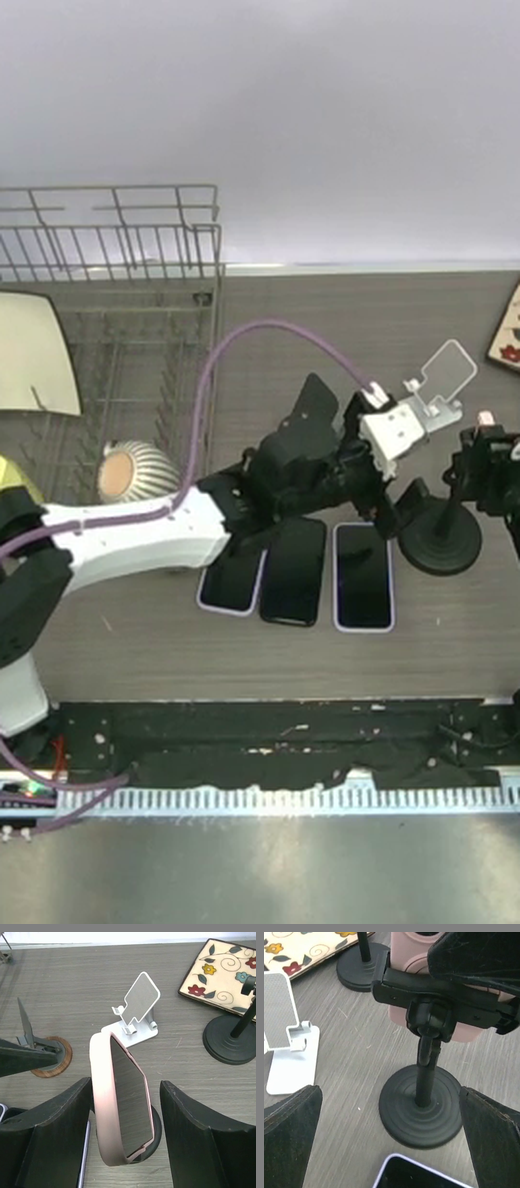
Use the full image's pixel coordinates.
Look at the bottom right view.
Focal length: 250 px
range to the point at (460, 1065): 34 centimetres
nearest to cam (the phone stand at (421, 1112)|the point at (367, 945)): the phone stand at (421, 1112)
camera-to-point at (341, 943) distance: 46 centimetres
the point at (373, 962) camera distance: 42 centimetres
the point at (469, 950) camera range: 9 centimetres
